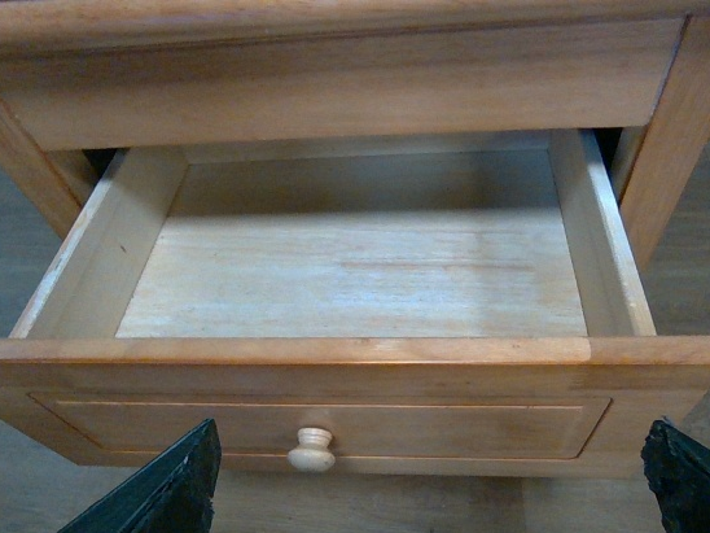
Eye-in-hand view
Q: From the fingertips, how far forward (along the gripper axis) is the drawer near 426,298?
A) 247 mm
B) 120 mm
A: A)
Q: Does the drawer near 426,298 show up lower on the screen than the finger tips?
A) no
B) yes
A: A)
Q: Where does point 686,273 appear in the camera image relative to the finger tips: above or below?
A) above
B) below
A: A)
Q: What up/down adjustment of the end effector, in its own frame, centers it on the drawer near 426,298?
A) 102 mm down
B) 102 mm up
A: A)
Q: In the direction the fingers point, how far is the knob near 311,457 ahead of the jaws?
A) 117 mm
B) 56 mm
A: A)
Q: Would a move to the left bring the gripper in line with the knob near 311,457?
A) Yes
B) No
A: A)
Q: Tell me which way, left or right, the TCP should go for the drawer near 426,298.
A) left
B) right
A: B)
